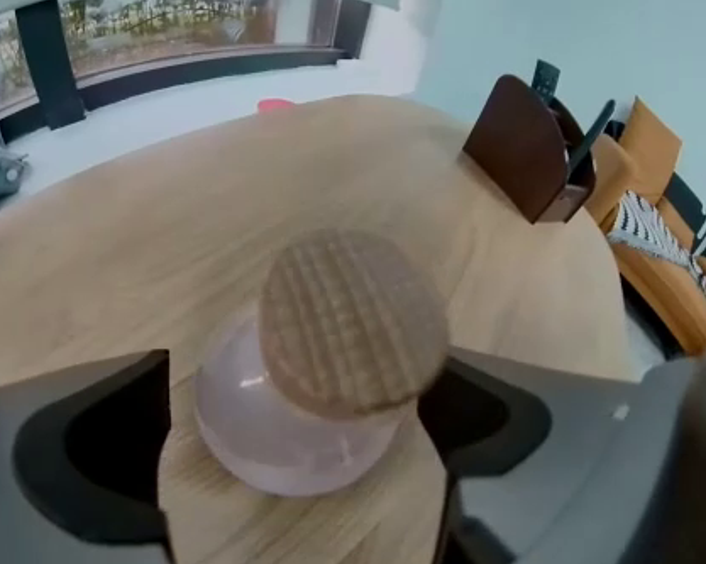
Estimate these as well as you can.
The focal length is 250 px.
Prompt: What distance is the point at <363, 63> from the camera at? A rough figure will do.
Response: Around 74 centimetres.

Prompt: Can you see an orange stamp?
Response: nope

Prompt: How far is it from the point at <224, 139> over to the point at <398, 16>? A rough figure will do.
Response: Roughly 83 centimetres in a straight line.

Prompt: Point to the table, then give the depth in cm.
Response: <97, 251>, 12 centimetres

